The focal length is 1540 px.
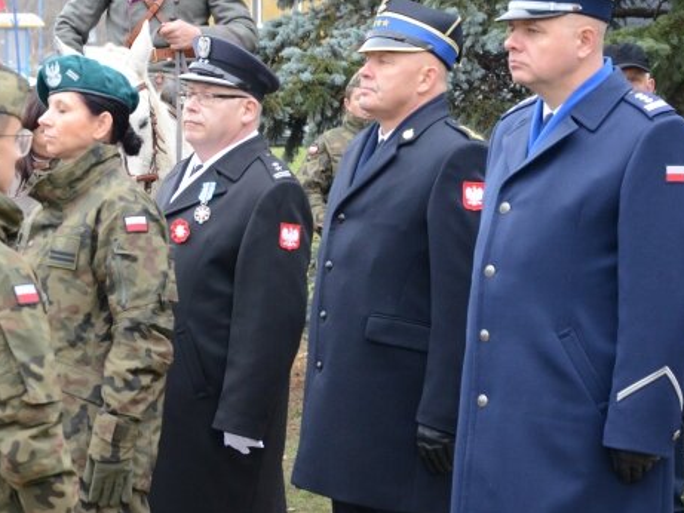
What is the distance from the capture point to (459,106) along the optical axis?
9.26 meters

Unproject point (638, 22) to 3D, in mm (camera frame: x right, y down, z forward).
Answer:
(1805, -1424, 9423)

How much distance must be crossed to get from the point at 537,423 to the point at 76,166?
1.57 metres

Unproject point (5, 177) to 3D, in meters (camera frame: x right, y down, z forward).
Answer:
(-0.82, -0.19, 3.72)

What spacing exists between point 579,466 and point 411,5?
5.63 feet

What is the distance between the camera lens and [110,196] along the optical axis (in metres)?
4.52

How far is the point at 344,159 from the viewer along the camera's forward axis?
5.15 metres

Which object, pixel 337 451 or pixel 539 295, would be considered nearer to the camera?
pixel 539 295

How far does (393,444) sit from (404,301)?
440mm

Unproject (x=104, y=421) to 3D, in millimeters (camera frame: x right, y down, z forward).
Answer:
(-678, 473, 4372)

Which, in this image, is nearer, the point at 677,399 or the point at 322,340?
the point at 677,399

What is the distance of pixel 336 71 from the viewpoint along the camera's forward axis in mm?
9195

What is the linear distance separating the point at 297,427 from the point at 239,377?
5.19 metres

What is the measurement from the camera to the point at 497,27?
28.3 feet

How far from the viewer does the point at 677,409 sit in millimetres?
3946

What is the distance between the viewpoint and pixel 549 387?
4.08 metres

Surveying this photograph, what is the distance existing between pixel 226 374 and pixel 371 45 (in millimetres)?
1161

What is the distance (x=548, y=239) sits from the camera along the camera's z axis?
13.4 feet

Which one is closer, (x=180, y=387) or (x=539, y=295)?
(x=539, y=295)

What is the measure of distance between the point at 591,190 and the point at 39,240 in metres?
1.66

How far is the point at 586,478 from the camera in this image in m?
4.04
